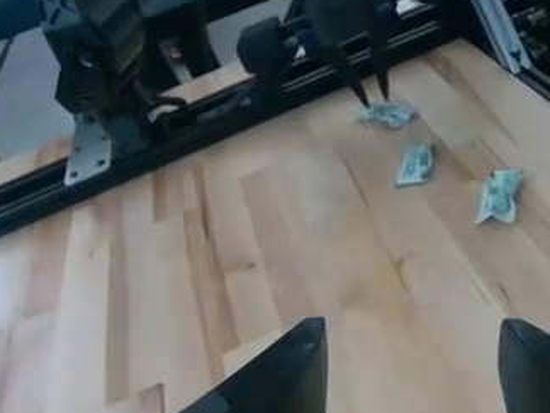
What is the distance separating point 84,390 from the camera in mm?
400

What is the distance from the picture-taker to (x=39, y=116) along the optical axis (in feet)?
9.57

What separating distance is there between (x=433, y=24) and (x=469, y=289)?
0.35 meters

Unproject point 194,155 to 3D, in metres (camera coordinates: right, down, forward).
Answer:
(-0.080, -0.052, 0.593)

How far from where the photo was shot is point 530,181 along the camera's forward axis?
38.3cm

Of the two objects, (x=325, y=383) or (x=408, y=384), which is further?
(x=408, y=384)

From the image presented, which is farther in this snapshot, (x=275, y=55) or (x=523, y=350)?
(x=275, y=55)

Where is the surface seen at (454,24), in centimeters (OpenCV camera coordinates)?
(18.9, -19.2, 57.1)

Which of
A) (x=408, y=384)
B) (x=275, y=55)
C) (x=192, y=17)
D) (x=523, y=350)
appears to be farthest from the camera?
(x=192, y=17)

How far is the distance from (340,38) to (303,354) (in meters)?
0.38

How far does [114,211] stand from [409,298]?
32.9 cm

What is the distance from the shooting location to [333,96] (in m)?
0.58

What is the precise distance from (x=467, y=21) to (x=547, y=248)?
0.31m

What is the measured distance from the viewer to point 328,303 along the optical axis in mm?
372

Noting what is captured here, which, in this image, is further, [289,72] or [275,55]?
[289,72]

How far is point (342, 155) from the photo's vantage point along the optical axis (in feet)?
1.62

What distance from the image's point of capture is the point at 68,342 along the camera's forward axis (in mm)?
446

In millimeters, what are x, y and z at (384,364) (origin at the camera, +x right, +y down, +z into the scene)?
(65, 94, 318)

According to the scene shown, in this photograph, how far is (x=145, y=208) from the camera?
1.807 ft

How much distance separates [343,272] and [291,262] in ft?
0.15

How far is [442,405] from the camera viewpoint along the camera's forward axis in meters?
0.28

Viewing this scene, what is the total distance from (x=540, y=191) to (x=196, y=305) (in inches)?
10.50

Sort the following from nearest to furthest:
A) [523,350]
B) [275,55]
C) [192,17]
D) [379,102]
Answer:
1. [523,350]
2. [275,55]
3. [379,102]
4. [192,17]
